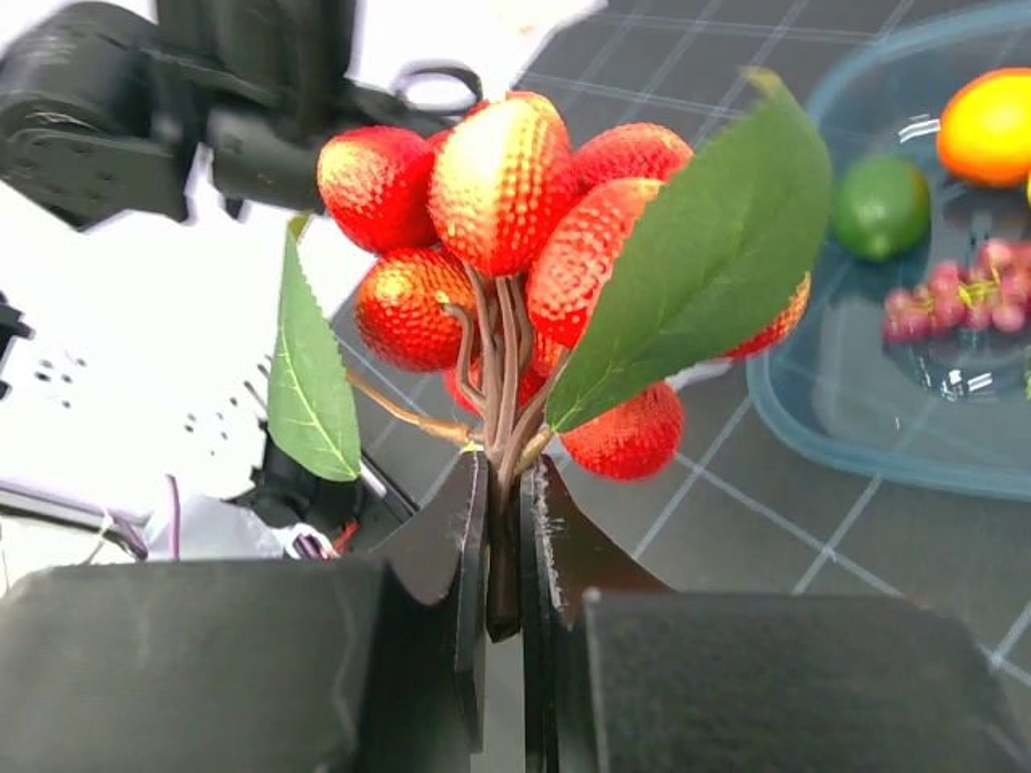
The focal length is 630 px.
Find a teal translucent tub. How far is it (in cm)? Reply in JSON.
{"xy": [838, 416], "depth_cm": 45.8}
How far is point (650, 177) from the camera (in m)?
0.150
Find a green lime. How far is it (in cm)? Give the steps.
Location: (881, 208)
Edges: (881, 153), (881, 261)
Apparent size = 261 - 153 = 108 px
True size ≈ 8.0 cm
Depth = focal length · true size / apparent size = 630 · 8.0 / 108 = 46.7 cm
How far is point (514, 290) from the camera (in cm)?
14.7
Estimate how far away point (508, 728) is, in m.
0.485
